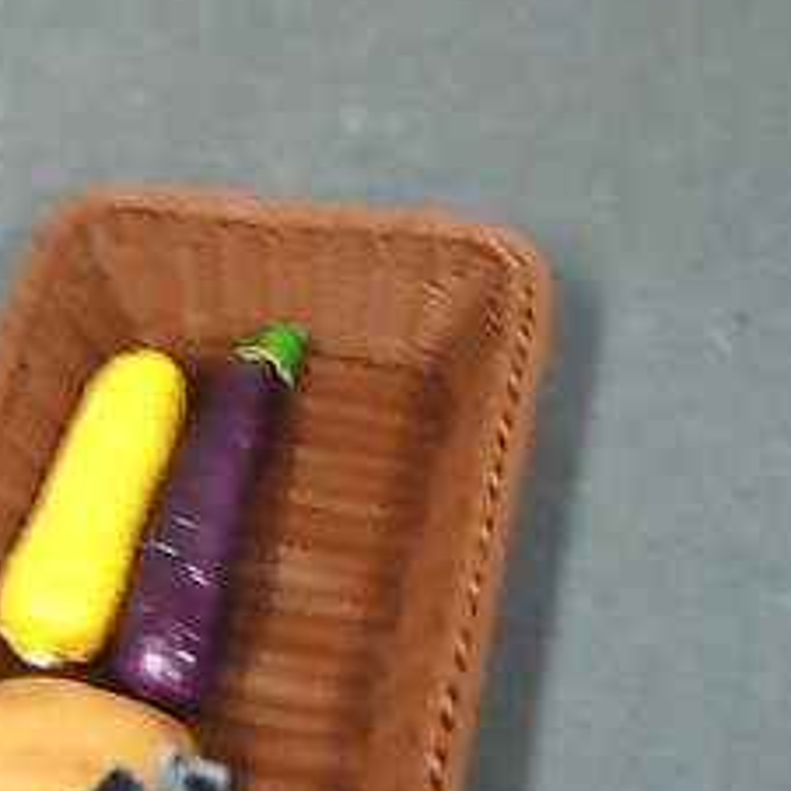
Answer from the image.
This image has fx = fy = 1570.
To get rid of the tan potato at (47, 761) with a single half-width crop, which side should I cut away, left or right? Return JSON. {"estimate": "left"}
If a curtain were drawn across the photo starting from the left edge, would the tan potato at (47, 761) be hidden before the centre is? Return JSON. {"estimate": "yes"}
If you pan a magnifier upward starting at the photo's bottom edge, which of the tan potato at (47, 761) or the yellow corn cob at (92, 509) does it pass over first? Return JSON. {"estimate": "the tan potato"}
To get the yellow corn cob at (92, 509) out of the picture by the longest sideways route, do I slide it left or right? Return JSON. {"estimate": "right"}
